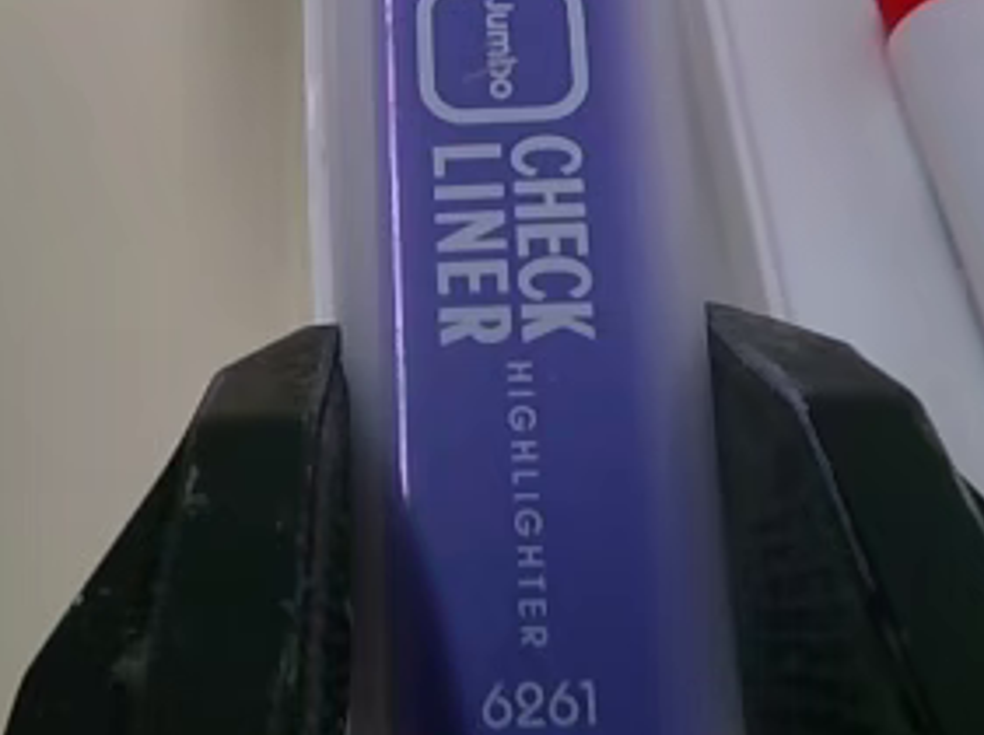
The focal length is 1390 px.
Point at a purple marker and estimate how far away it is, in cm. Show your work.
Pixel: (527, 362)
Endpoints: (341, 242), (694, 227)
Size in pixels = sqrt((694 - 341)**2 + (242 - 227)**2) = 353 px
Real size ~ 2.4 cm
Distance from the camera = focal length * real size / size in pixels = 1390 * 2.4 / 353 = 9.5 cm
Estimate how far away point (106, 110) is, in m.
0.154
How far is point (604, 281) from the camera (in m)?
0.090
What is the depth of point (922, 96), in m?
0.135
